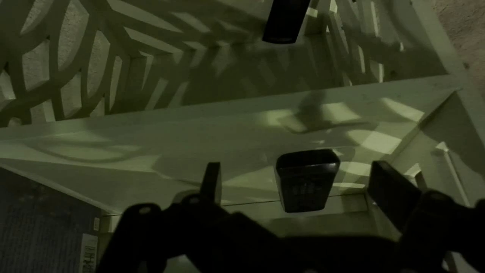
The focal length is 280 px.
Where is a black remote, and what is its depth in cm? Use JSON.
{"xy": [307, 182], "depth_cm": 25.4}
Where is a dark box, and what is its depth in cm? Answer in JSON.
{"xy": [41, 227], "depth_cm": 26.3}
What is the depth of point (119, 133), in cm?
19.5
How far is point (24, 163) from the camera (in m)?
0.23
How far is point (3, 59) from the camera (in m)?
0.28
